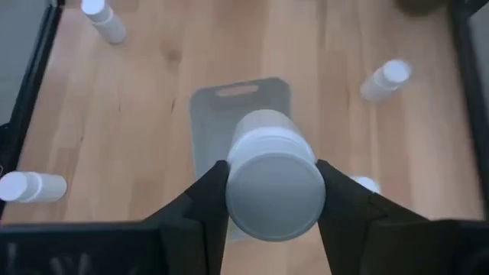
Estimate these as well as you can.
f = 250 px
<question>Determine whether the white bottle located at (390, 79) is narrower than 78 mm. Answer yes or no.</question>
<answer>yes</answer>
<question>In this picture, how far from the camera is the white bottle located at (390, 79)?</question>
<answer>It's about 34.7 cm away.</answer>
